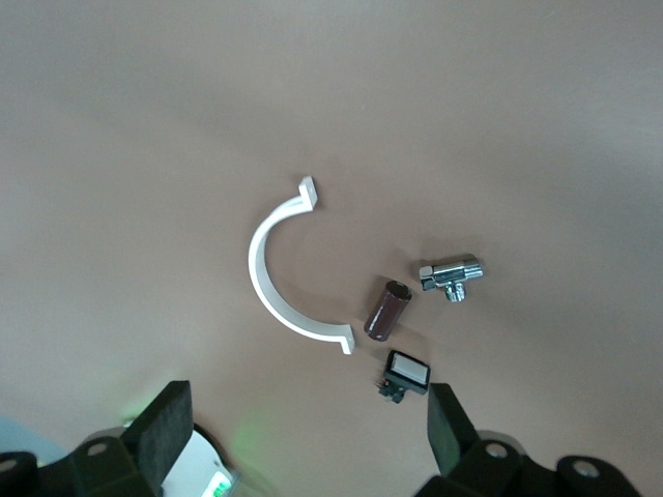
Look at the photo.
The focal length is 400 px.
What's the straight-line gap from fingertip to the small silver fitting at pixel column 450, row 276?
approx 25.6cm

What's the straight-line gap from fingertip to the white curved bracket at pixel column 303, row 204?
approx 24.6cm

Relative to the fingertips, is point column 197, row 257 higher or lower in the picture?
higher

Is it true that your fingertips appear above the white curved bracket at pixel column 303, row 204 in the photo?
no

